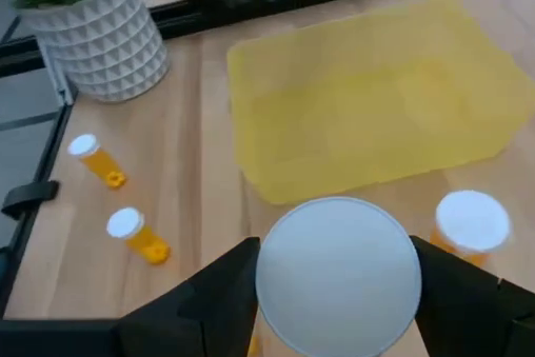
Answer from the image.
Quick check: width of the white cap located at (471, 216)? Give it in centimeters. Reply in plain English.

The width of the white cap located at (471, 216) is 4.5cm.

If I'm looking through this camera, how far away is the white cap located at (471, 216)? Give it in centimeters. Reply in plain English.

In this image, the depth of the white cap located at (471, 216) is roughly 22.0cm.

